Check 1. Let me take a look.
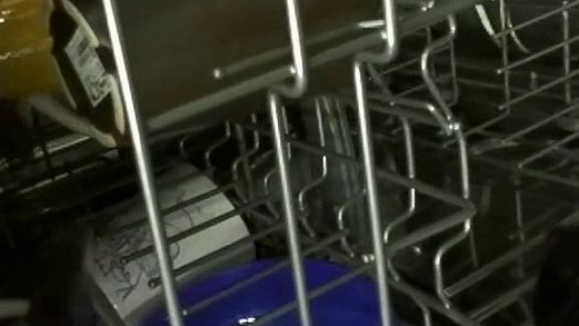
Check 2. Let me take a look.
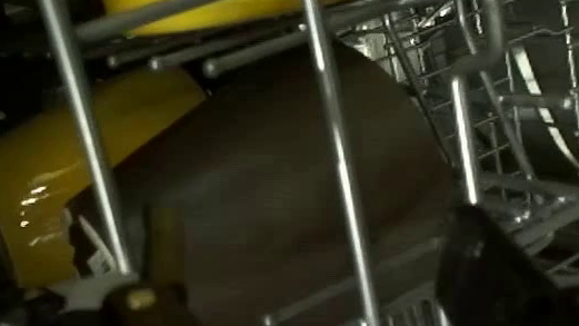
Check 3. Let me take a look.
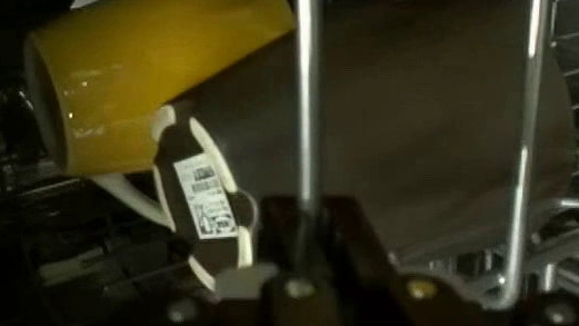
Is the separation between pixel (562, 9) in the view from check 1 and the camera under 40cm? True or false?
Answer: False
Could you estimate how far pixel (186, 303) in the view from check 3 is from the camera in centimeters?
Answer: 11.8cm
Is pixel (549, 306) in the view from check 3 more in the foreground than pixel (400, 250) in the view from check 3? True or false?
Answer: True
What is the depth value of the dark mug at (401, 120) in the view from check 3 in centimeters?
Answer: 25.1cm
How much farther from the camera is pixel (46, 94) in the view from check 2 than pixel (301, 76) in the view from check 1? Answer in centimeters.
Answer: 30.1cm
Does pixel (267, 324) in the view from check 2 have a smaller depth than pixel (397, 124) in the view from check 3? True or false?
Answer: True
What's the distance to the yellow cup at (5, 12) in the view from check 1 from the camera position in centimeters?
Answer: 37.5cm
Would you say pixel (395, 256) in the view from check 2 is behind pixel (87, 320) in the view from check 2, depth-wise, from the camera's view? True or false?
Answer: True
